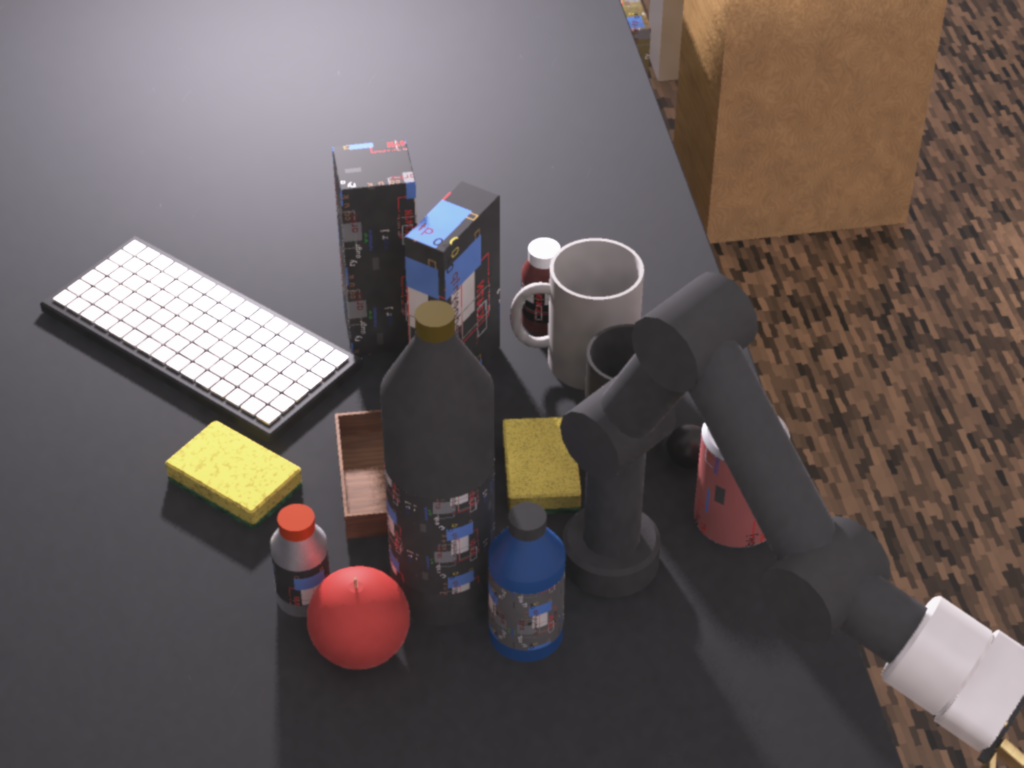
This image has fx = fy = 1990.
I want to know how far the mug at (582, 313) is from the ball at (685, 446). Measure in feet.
The mug at (582, 313) and the ball at (685, 446) sit about 0.5 ft from each other.
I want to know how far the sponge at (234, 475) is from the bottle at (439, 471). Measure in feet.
The sponge at (234, 475) and the bottle at (439, 471) sit about 1.0 ft from each other.
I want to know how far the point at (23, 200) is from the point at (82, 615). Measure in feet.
The point at (23, 200) and the point at (82, 615) sit about 1.9 ft from each other.
